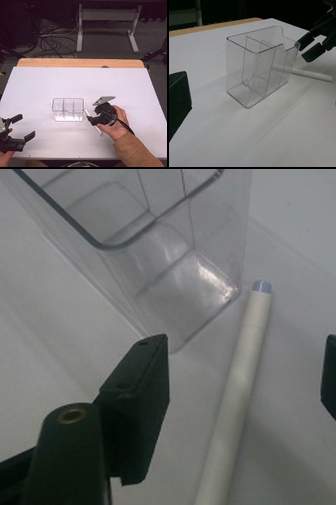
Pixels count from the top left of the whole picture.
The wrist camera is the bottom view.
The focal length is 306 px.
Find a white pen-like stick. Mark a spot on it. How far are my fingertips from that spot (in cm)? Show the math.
Where the fingertips would meet: at (236, 354), depth ≈ 11.2 cm
White pen-like stick: at (238, 385), depth ≈ 14.4 cm
Forward = object depth - fingertip depth = 14.4 - 11.2 = 3.2 cm
Right of the fingertips ≈ 0.4 cm
Down from the fingertips ≈ 1.6 cm
Straight-line distance = √(forward² + right² + down²) = √(3.2² + 0.4² + 1.6²) = 3.6 cm
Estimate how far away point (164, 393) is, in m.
0.095
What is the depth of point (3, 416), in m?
0.151
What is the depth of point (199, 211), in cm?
9.6
